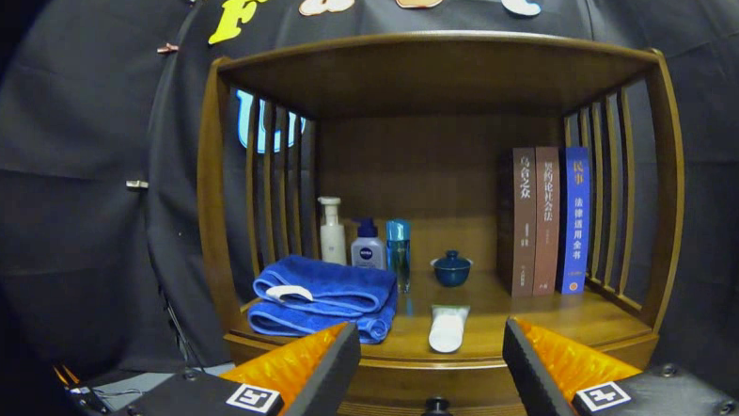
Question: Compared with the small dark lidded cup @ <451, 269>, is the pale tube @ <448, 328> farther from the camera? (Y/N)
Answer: N

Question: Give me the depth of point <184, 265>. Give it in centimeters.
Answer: Approximately 110.8 cm.

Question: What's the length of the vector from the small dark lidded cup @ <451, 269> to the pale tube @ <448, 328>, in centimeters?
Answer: My estimate is 19.0 cm.

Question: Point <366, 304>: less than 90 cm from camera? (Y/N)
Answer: Y

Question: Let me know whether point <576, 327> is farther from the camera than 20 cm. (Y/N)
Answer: Y

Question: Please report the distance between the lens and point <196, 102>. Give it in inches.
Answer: Looks like 42.4 in.

